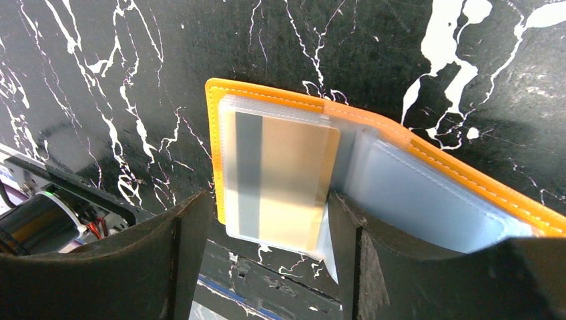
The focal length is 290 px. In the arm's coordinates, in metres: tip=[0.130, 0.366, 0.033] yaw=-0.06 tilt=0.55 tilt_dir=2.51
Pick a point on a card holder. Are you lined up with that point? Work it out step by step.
Card holder: pixel (294, 139)
Spot straight below the gripper: (272, 192)
Error right in the picture ≈ 0.010 m
Error up in the picture ≈ 0.034 m
Picture right, in the arm's axes = (cos(yaw), sin(yaw)) = (cos(-0.06), sin(-0.06)) = (0.998, -0.060)
Picture up, in the arm's axes = (-sin(yaw), cos(yaw)) = (0.060, 0.998)
Move = error right × picture right + error up × picture up = 0.010 × (0.998, -0.060) + 0.034 × (0.060, 0.998) = (0.012, 0.033) m
Target = tip + move = (0.130, 0.366) + (0.012, 0.033) = (0.142, 0.399) m
Length of the move = √(0.012² + 0.033²) = 0.035 m
Lined up (within 0.02 m)? 0.035 ≥ 0.02, so no
